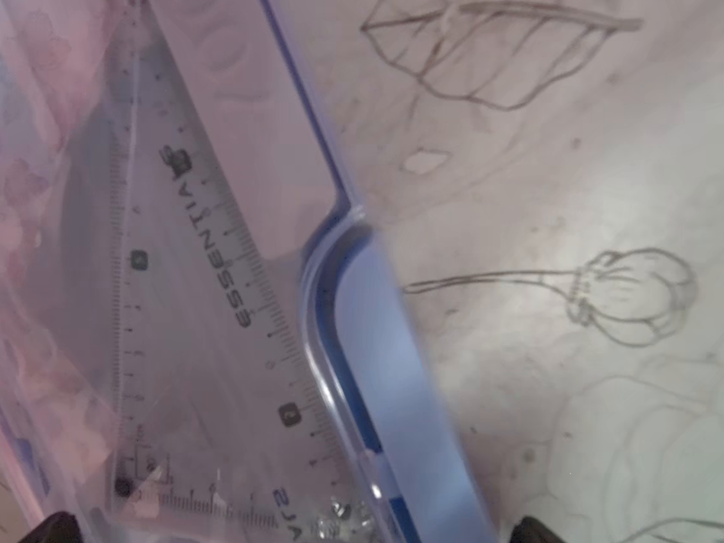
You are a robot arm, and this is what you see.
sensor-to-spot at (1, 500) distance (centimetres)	11.5
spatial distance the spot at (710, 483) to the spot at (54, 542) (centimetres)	13.7
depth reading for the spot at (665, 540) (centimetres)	10.5
